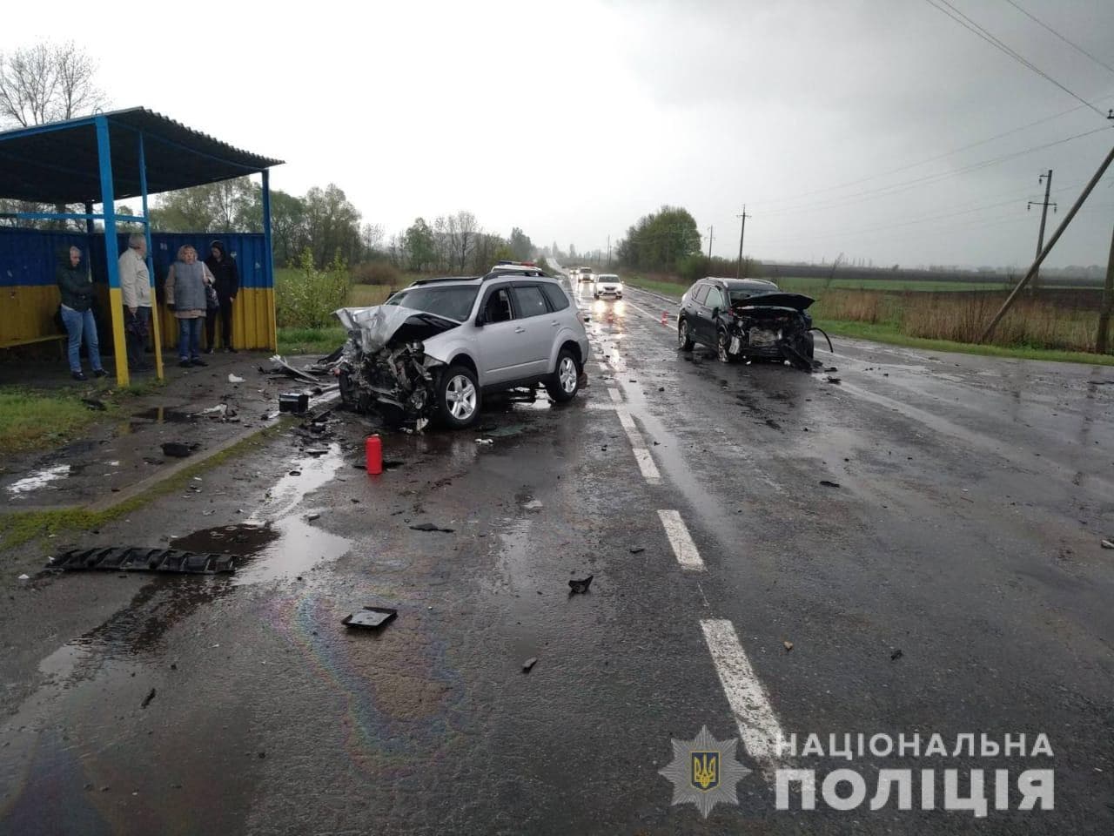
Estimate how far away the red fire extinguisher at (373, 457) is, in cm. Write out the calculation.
Endpoints: (373, 433), (374, 475)
Physical span ≈ 43.0 cm
Span in the image = √((374 − 373)² + (475 − 433)²) = 42 px
Focal length ≈ 750 px
Distance = focal length × physical span ÷ span in the image = 750 × 43.0 ÷ 42 = 767.9 cm
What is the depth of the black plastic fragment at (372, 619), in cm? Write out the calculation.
Endpoints: (343, 618), (395, 618)
Physical span ≈ 31.0 cm
Span in the image = 395 − 343 = 52 px
Distance = focal length × physical span ÷ span in the image = 750 × 31.0 ÷ 52 = 447.1 cm
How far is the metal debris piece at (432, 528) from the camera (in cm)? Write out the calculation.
Endpoints: (409, 527), (454, 530)
Physical span ≈ 37.1 cm
Span in the image = √((454 − 409)² + (530 − 527)²) = 45 px
Distance = focal length × physical span ÷ span in the image = 750 × 37.1 ÷ 45 = 618.3 cm
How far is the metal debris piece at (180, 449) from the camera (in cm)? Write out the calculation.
Endpoints: (160, 446), (198, 448)
Physical span ≈ 40.4 cm
Span in the image = √((198 − 160)² + (448 − 446)²) = 38 px
Distance = focal length × physical span ÷ span in the image = 750 × 40.4 ÷ 38 = 797.4 cm
